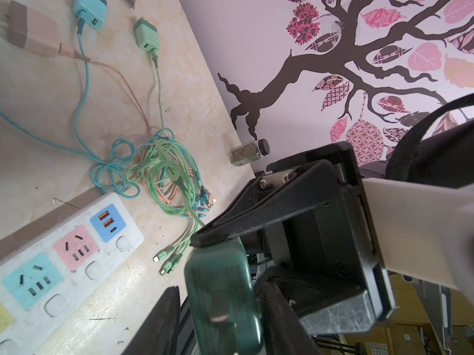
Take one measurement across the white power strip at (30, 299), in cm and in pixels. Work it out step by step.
Real span ≈ 7.5 cm
Endpoints: (5, 261), (53, 332)
Apparent span = √((53 - 5)² + (332 - 261)²) = 86 px
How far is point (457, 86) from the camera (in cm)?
48.9
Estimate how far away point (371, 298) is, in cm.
11.3
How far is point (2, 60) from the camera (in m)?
0.24
